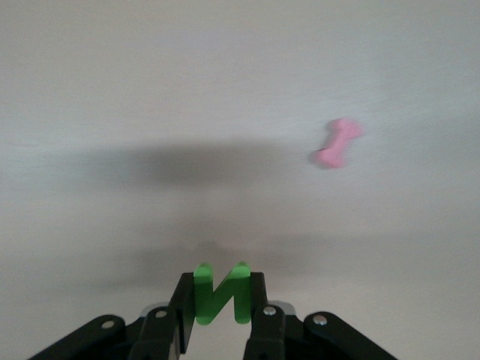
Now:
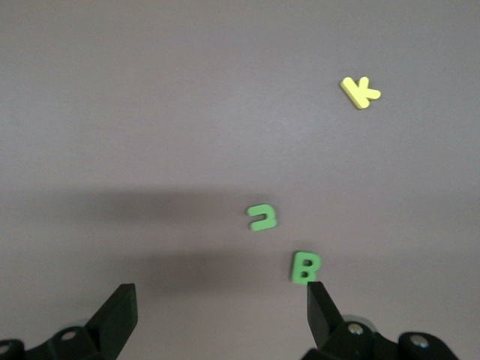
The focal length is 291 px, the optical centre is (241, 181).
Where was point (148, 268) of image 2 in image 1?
out of view
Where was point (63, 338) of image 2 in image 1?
on the gripper
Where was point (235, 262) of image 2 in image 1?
out of view
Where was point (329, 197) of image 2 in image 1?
out of view
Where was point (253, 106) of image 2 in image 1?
[402, 318]
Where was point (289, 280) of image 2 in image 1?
out of view
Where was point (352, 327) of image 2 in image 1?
on the gripper
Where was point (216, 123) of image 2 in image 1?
hidden
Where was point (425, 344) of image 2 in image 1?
on the gripper
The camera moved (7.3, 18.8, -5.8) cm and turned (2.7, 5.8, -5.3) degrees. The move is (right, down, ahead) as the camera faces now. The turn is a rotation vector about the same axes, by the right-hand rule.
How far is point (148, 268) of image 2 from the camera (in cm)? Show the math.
Same point in image 1: out of view, so can't triangulate
Depth ≈ 27.9 cm
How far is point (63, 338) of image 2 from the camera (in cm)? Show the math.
Same point in image 1: it moves with the camera, so can't triangulate
Depth ≈ 10.0 cm
